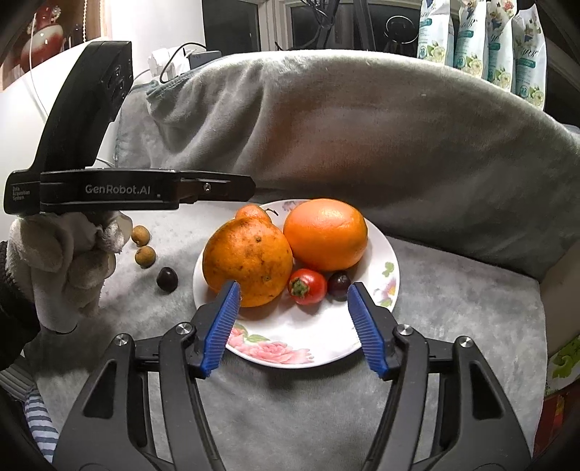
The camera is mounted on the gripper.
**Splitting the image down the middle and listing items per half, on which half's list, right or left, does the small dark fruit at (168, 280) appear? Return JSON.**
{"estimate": "left"}

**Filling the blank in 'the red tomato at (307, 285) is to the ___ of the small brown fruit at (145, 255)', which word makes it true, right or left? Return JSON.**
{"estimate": "right"}

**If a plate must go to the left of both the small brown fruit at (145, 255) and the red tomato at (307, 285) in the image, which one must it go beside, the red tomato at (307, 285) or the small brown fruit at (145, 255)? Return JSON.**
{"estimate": "the small brown fruit"}

